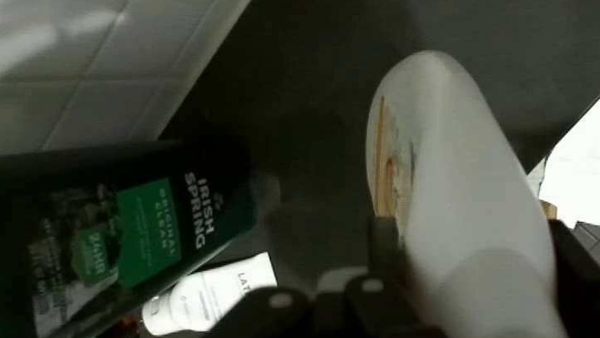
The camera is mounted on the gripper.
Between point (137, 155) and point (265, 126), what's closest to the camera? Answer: point (137, 155)
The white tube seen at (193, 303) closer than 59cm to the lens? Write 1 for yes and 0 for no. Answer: 1
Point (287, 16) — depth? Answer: 39.8cm
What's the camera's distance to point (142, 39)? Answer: 34.8cm
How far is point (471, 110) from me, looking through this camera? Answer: 17.6cm
